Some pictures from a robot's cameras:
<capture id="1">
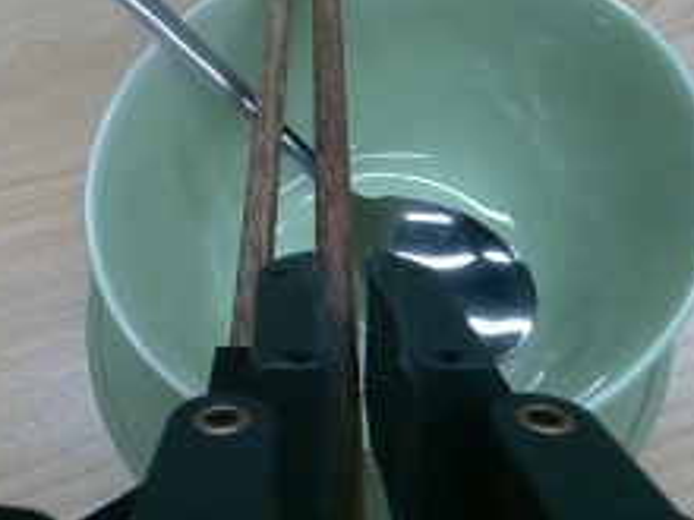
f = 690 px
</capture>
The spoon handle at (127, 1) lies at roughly 14.7 centimeters from the camera.
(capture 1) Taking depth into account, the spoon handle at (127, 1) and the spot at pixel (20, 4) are 15.3 centimeters apart.
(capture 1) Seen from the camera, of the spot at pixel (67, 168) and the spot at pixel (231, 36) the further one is the spot at pixel (67, 168).
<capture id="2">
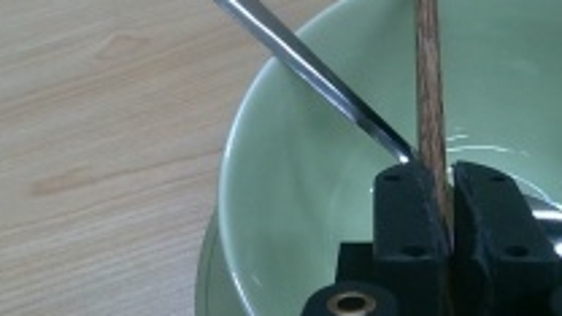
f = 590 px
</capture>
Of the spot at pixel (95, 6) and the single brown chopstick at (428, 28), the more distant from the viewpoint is the spot at pixel (95, 6).
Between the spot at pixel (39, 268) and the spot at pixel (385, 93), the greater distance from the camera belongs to the spot at pixel (39, 268).
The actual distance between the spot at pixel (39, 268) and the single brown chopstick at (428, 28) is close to 15.1 centimeters.
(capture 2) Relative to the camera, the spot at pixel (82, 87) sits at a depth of 24.8 centimeters.
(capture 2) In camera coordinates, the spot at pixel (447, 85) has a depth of 16.9 centimeters.
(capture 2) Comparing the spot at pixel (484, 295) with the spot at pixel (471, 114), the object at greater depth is the spot at pixel (471, 114).
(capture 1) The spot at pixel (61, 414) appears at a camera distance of 18.3 centimeters.
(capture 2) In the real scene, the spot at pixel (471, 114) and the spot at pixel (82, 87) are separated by 15.5 centimeters, point to point.
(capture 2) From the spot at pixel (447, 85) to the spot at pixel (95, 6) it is 17.0 centimeters.
